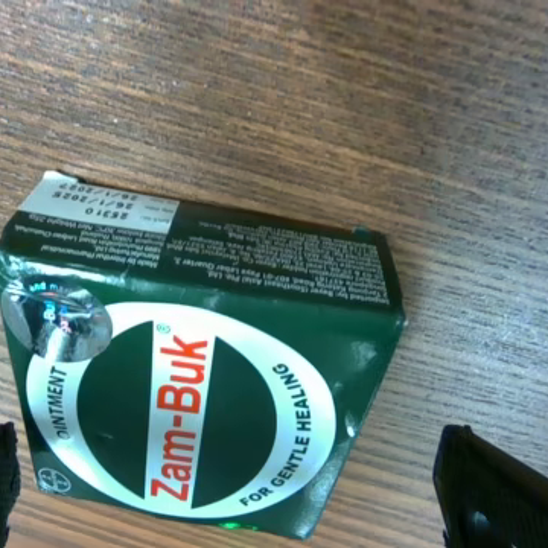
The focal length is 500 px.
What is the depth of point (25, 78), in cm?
8.1
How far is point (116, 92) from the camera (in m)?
0.08
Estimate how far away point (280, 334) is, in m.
0.07
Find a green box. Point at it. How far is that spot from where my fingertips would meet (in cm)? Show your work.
Where the fingertips would meet: pixel (223, 449), depth: about 9.5 cm
Green box: pixel (203, 317), depth: about 7.2 cm
Forward = object depth - fingertip depth = 7.2 - 9.5 = -2.3 cm
Right of the fingertips: about -0.3 cm
Down from the fingertips: about -2.8 cm
Distance = sqrt(forward^2 + right^2 + down^2) = sqrt((-2.3)^2 + (-0.3)^2 + (-2.8)^2) = 3.6 cm
